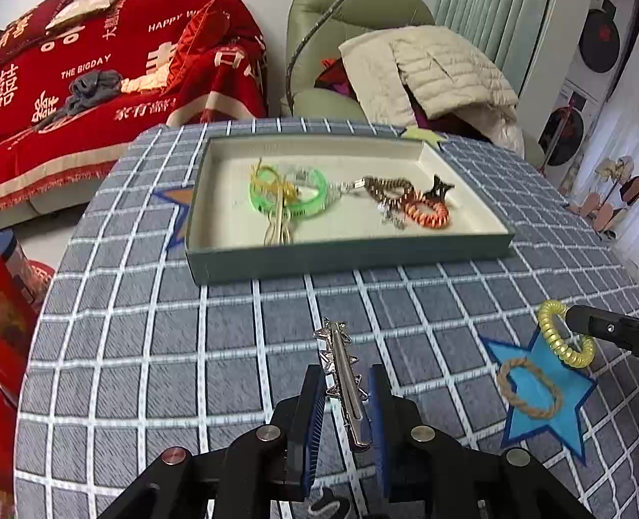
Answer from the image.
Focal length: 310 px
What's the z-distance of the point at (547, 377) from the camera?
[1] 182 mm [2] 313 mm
1
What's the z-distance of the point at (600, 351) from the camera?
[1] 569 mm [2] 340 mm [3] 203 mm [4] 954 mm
3
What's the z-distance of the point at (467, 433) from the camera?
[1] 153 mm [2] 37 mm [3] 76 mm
1
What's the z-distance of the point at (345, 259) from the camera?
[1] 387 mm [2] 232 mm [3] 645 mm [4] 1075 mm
2
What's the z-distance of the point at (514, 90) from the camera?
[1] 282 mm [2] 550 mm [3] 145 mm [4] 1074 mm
4
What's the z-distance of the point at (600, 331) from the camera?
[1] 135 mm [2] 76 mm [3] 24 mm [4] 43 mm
1
